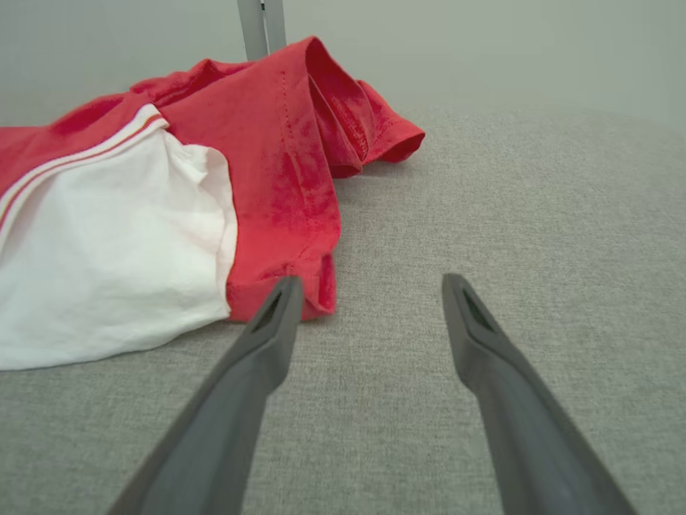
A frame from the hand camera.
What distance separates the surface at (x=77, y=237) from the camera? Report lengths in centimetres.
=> 15.5
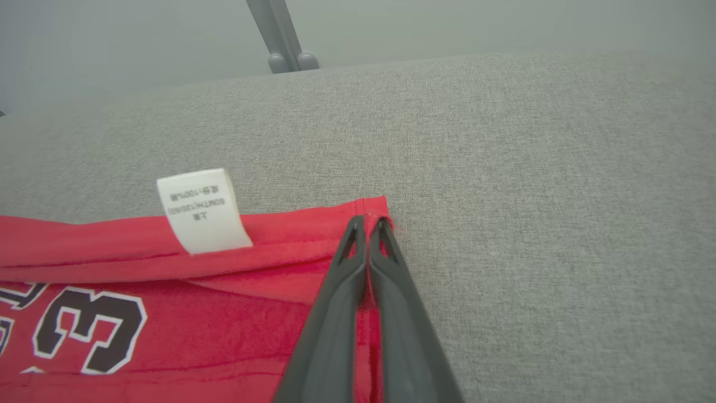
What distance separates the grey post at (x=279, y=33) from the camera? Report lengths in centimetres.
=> 54.6
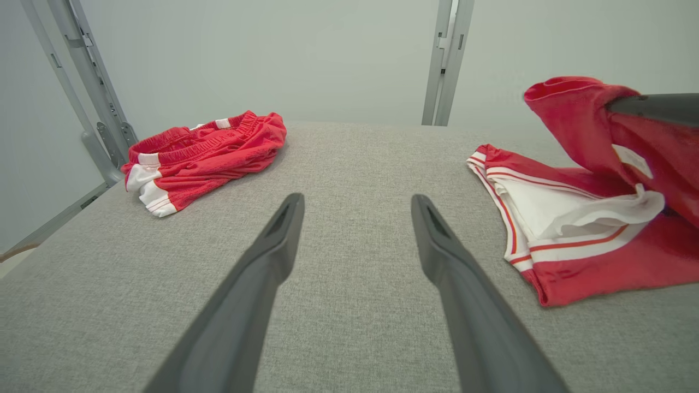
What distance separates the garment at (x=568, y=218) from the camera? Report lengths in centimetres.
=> 21.9
